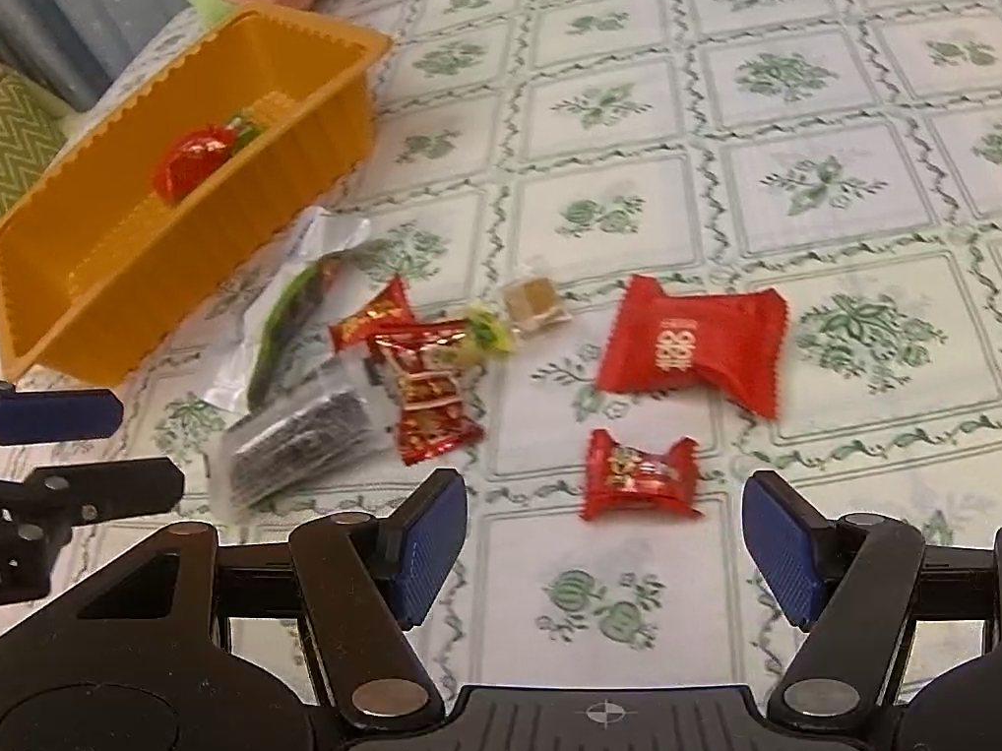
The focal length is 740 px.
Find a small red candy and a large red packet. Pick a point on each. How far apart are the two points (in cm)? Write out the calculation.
Small red candy: pixel (642, 475), depth ≈ 22.8 cm
Large red packet: pixel (691, 347), depth ≈ 24.5 cm
Gap in the image plane ≈ 4.3 cm
Depth gap = 24.5 - 22.8 = 1.7 cm
Total distance = √(gap in the image plane² + depth gap²) = √(4.3² + 1.7²) = 4.6 cm
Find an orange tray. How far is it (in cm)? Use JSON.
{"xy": [115, 308], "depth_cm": 31.3}
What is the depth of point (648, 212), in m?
0.326
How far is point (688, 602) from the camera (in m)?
0.212
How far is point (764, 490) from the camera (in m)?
0.123
